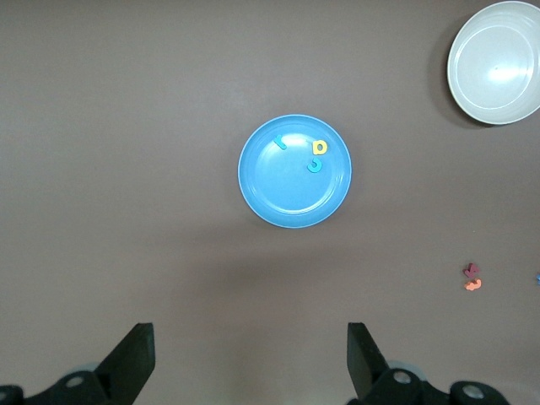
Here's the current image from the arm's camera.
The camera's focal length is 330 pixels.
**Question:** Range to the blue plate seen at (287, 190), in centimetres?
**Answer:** 58.9 centimetres

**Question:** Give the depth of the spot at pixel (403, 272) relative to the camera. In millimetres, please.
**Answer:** 633 millimetres

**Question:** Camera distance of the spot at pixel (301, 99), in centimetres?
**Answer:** 57.2 centimetres

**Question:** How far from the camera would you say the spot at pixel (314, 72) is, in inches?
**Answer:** 22.2 inches

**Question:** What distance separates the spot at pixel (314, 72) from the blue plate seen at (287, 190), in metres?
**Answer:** 0.209 metres

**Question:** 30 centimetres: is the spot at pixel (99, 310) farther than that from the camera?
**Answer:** yes

